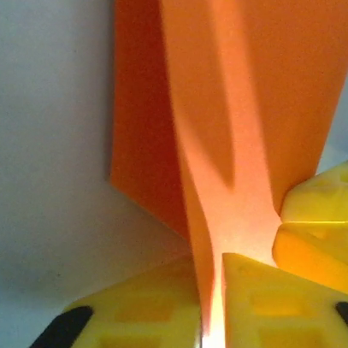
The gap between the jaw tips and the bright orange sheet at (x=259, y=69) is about 0.057 m.
